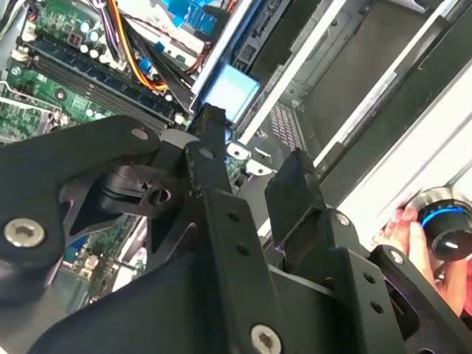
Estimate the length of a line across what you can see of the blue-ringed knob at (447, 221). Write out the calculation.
Real span ≈ 7.8 cm
Opposite edges: (430, 188), (466, 257)
Span in the image = √((466 − 430)² + (257 − 188)²) = 78 px
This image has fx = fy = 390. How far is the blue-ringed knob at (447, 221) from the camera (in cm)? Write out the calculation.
Distance = focal length × real span ÷ span in the image = 390 × 7.8 ÷ 78 = 39.0 cm
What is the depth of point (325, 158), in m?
0.218
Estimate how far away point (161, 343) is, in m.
0.062
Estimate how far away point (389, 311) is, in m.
0.083
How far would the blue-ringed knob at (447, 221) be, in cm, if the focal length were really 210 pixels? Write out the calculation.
Distance = focal length × real span ÷ span in the image = 210 × 7.8 ÷ 78 = 21.0 cm
